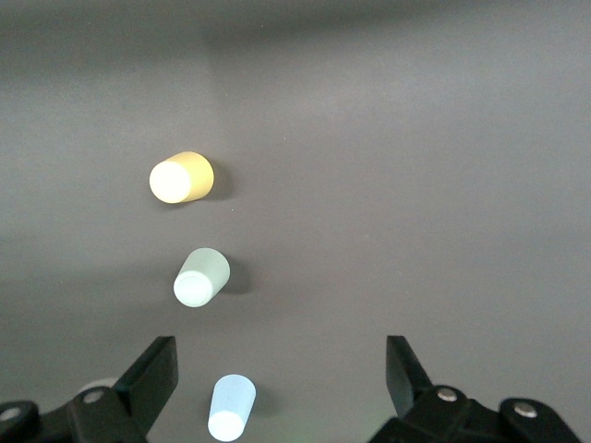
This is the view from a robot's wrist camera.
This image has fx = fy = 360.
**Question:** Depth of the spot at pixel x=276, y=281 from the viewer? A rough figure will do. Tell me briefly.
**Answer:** It's roughly 60 cm from the lens.

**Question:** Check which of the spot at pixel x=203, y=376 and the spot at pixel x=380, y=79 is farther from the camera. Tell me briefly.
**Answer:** The spot at pixel x=203, y=376 is further away.

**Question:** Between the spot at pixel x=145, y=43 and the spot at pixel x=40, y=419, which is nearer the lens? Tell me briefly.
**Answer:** The spot at pixel x=40, y=419 is closer.

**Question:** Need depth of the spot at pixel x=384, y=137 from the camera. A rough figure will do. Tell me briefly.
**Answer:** About 55 cm.

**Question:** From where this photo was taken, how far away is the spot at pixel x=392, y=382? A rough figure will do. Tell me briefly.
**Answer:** I'd say 14 cm.

